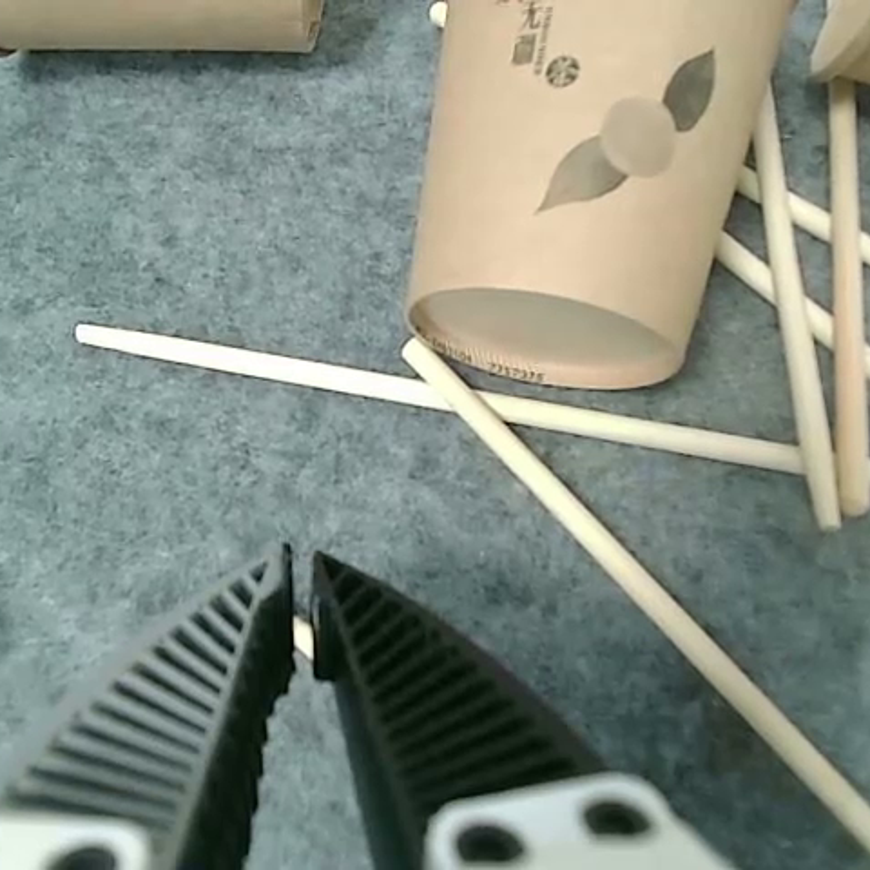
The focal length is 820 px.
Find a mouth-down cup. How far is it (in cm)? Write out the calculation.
Location: (597, 180)
Opposite edges: (426, 158), (729, 201)
Apparent size = sqrt((729 - 426)^2 + (201 - 158)^2) = 306 px
Real size: about 5.2 cm
Distance from the camera = focal length * real size / apparent size = 820 * 5.2 / 306 = 13.9 cm
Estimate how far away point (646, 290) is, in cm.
13.2
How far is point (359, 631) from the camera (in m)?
0.11
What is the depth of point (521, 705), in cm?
9.0
